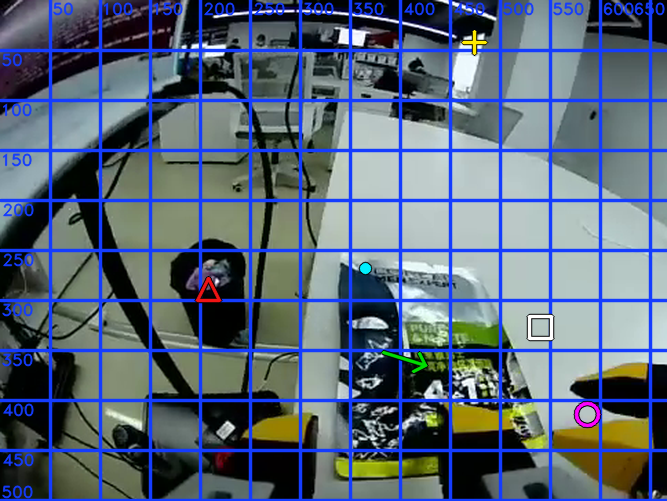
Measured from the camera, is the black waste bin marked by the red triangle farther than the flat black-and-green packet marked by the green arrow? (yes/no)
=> yes
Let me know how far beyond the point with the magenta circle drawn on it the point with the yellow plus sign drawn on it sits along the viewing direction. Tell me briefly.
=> Looks like 347.7cm.
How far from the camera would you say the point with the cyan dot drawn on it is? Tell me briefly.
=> Looks like 21.9cm.
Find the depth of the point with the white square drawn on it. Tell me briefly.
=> It's roughly 18.2cm from the lens.
